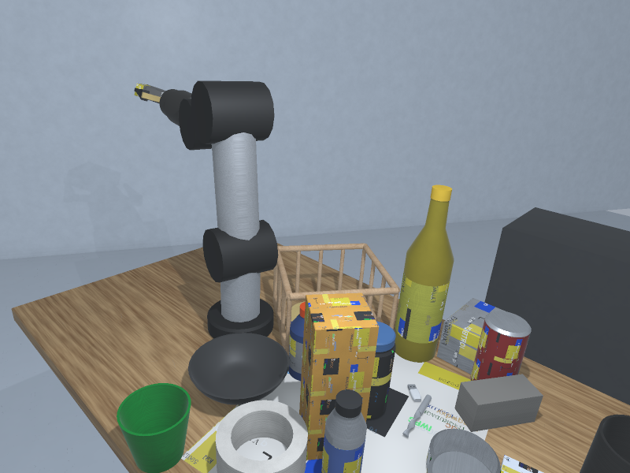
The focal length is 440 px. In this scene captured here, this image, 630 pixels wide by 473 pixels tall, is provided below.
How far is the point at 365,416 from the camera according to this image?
54.7 centimetres

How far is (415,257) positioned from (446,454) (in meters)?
0.318

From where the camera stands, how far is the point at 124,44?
2.418m

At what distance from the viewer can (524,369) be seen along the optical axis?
0.753m

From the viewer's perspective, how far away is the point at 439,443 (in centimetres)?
55.5

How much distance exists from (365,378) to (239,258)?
293 millimetres

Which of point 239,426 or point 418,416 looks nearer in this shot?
point 239,426

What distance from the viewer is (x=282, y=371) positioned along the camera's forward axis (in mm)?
672

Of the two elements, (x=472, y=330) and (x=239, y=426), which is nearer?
(x=239, y=426)

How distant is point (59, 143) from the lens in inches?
98.58

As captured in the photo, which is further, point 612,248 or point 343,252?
point 612,248

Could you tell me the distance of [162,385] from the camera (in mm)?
567

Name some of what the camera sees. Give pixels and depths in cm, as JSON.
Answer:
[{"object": "cup", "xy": [155, 417], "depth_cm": 57.4}, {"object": "block", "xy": [498, 402], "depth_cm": 60.7}, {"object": "bottle", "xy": [425, 284], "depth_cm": 69.4}, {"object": "plug", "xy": [414, 392], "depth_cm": 67.3}]

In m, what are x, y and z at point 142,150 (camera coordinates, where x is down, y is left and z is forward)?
(-0.524, 1.051, 2.660)

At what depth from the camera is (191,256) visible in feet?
3.528

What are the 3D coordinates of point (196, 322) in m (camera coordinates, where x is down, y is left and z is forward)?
(0.161, 0.224, 0.826)

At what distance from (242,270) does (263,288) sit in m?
0.239

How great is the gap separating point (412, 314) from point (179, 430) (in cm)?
39.5
